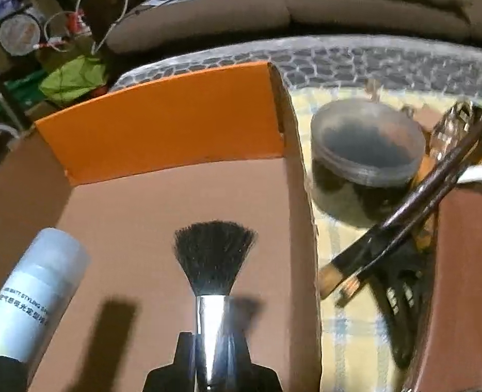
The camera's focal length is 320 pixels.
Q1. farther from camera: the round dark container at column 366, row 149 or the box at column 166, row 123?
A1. the box

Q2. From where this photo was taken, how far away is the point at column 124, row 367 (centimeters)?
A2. ~17.9 centimeters

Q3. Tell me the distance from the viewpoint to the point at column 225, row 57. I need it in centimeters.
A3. ~48.5 centimeters

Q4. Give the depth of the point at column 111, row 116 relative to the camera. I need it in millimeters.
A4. ~256 millimeters

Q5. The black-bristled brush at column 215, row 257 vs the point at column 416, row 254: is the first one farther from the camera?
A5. no

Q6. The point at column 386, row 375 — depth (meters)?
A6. ~0.149 meters

